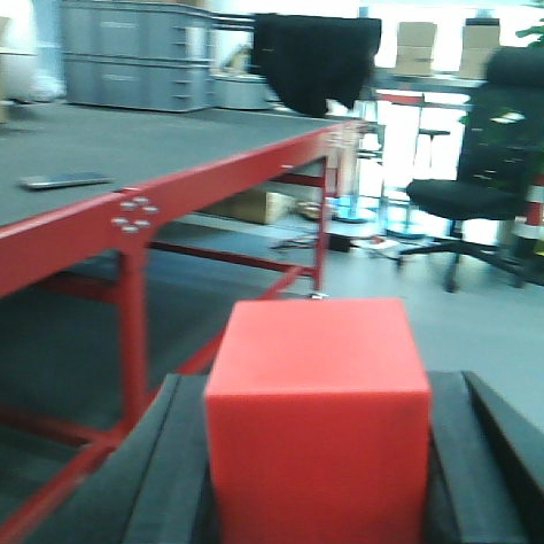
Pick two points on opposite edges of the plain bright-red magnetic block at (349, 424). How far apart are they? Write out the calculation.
Actual span: about 3.5 cm
Edge pixels: (208, 424), (428, 424)
Apparent span = 428 - 208 = 220 px
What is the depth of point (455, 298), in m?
2.718
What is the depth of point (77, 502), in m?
0.077
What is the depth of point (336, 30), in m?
2.577
